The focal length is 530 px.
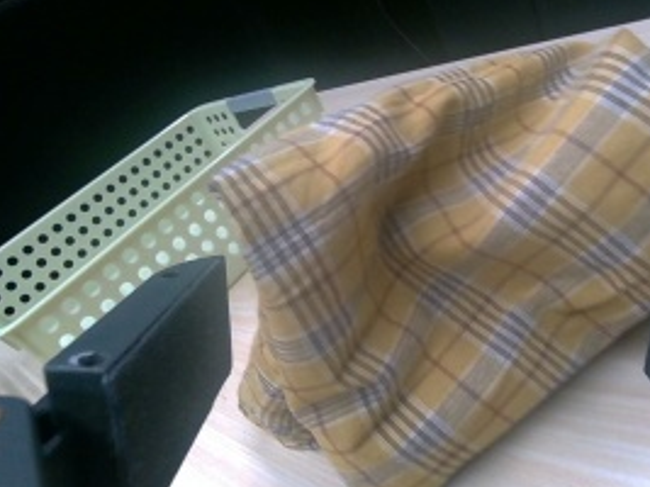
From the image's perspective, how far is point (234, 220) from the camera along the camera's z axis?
0.147 m

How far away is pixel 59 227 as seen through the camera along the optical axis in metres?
0.520

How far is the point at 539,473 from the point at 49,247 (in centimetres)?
47.1

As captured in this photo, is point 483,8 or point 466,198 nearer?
point 466,198

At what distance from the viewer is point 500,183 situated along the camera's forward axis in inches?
7.11

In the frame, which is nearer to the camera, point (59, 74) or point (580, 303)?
point (580, 303)

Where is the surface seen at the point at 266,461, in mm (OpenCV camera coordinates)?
(-27, 103, 253)

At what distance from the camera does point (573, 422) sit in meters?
0.187

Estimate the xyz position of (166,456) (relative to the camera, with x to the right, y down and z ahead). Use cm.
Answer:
(-2.2, 3.0, 7.7)

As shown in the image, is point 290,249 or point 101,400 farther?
point 290,249

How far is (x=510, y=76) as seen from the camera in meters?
0.192

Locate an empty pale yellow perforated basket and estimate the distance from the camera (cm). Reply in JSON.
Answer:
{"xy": [115, 244], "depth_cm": 34.5}

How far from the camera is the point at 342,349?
16.9cm

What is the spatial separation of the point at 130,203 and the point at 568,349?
474 mm

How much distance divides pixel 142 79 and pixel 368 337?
119.7 centimetres

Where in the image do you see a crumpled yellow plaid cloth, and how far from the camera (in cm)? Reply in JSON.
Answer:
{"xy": [480, 217], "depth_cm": 17.8}

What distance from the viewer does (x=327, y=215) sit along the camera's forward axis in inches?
6.04

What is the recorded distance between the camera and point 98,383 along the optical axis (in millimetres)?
64

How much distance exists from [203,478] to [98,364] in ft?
0.742
